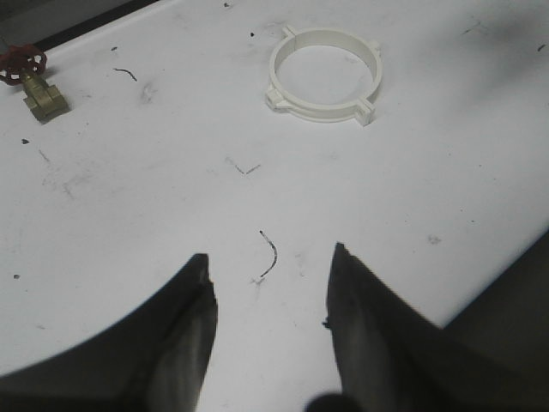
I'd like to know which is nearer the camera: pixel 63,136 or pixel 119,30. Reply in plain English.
It looks like pixel 63,136 is nearer.
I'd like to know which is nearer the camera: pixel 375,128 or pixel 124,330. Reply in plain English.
It looks like pixel 124,330 is nearer.
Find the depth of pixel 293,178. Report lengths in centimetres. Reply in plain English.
It's roughly 39.3cm from the lens.
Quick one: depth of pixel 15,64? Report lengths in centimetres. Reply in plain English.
Around 43.1cm.
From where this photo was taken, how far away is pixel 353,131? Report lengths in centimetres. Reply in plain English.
Looks like 41.9cm.
